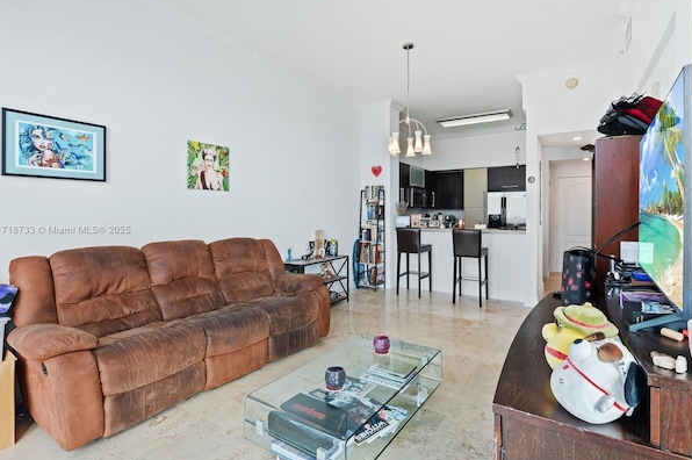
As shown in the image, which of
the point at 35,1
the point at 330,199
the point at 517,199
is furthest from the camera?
the point at 517,199

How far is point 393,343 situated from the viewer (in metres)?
2.52

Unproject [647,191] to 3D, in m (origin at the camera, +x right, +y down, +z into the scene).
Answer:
(1.12, -0.14, 1.30)

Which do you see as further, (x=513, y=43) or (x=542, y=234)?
(x=542, y=234)

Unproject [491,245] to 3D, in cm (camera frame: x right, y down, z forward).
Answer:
(209, 23, 507)

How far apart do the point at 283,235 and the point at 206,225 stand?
1.05 metres

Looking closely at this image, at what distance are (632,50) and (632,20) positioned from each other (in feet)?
0.80

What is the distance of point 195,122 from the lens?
3.42m

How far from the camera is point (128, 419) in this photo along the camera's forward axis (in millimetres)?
1972

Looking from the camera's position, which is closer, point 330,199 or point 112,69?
point 112,69

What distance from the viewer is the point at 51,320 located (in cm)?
220

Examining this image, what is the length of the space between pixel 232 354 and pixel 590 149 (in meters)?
5.12

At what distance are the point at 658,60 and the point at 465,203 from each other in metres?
5.07

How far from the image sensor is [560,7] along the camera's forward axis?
120 inches

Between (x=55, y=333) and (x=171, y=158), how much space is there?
1819mm

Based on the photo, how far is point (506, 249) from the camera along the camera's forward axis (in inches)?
195

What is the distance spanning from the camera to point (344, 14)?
3186 millimetres

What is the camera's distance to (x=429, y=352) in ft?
7.67

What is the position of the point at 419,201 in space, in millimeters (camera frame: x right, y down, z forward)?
(1497, -573, 7191)

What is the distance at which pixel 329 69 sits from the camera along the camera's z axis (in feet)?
14.4

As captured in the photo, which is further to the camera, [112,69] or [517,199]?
[517,199]

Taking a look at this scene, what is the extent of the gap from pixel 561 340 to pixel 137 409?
2.15 metres

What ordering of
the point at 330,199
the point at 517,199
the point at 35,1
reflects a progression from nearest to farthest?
the point at 35,1, the point at 330,199, the point at 517,199
